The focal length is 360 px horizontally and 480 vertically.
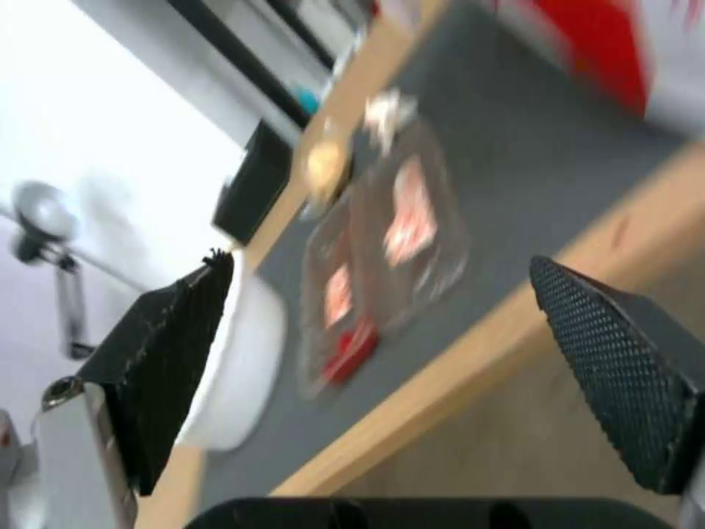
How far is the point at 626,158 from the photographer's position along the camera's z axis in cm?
23.0

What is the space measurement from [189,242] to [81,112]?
0.350 meters

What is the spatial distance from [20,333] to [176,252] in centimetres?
43.6

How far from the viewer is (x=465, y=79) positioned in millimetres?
405

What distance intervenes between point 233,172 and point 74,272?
1.477 feet

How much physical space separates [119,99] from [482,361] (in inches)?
36.23

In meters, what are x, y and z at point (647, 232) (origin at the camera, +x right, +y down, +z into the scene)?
(0.170, -0.013, 0.206)

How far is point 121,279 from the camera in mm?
1111

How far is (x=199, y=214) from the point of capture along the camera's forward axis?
3.316 ft

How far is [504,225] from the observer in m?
0.289

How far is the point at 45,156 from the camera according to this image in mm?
893

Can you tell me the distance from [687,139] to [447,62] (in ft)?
0.947

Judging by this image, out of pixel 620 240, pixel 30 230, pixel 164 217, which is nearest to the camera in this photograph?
pixel 620 240

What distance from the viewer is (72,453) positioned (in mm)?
62

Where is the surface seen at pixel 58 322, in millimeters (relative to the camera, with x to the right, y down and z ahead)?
(-877, 133, 1051)

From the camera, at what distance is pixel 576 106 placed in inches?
10.78

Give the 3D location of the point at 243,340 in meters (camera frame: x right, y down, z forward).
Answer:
(-0.144, 0.076, 0.466)

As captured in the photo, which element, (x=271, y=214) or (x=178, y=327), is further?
(x=271, y=214)

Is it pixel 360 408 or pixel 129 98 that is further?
pixel 129 98

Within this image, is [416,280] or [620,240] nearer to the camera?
[620,240]

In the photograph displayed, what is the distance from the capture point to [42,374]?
99.0 centimetres

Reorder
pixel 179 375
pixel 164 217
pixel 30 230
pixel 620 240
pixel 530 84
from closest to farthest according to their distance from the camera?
pixel 179 375
pixel 620 240
pixel 530 84
pixel 30 230
pixel 164 217

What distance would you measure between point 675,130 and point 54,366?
4.433ft
